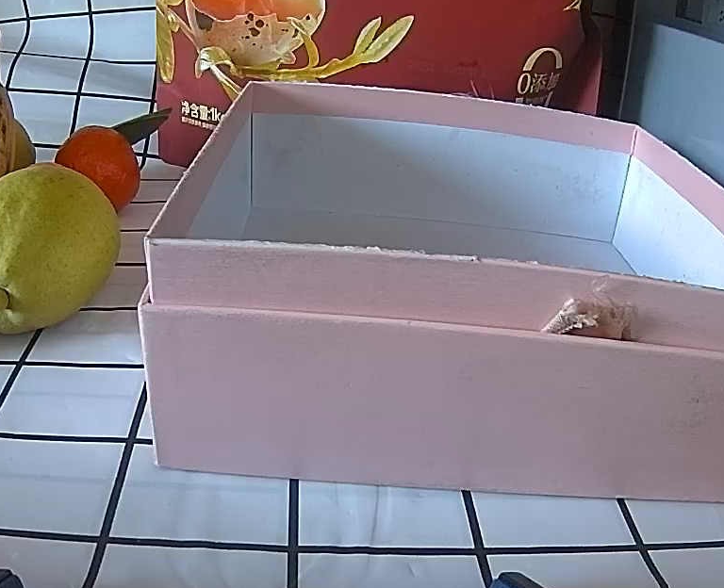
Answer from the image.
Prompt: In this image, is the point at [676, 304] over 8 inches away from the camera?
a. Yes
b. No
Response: b

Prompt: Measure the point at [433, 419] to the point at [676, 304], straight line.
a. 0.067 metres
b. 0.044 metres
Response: a

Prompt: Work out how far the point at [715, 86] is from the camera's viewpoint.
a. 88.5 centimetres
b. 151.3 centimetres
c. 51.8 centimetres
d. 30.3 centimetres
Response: d

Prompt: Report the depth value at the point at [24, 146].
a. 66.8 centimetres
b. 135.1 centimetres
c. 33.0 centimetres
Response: c

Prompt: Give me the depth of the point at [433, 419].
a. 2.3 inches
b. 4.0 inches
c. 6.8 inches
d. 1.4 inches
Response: c

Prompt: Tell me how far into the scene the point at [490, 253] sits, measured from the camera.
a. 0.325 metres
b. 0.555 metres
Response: a

